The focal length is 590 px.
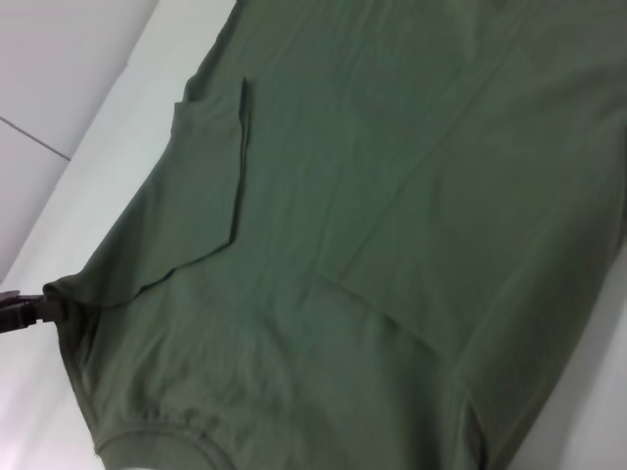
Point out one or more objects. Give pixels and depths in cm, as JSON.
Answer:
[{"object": "ribbed collar", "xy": [156, 431], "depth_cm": 36.4}, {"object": "folded sleeve", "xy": [202, 207], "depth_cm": 46.6}]

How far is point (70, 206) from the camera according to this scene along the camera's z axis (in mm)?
764

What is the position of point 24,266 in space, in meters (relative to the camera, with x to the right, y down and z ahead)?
(-0.385, 0.037, 0.783)

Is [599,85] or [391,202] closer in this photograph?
[599,85]

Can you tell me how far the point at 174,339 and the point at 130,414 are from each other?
0.056 metres

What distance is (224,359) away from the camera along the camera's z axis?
13.81 inches

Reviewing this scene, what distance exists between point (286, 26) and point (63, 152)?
522 mm

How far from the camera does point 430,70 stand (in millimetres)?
336

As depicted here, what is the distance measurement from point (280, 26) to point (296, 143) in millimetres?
169

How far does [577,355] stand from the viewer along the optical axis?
0.219 meters

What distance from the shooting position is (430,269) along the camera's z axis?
271 millimetres

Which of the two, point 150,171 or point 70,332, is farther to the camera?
point 150,171

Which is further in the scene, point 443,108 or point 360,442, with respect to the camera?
point 443,108

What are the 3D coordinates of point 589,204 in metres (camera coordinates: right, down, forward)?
(0.104, -0.013, 0.230)

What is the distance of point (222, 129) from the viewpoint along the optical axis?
50.2 centimetres

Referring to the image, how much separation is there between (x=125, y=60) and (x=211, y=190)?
0.584m

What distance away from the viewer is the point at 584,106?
9.77 inches

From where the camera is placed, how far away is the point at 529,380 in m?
0.219
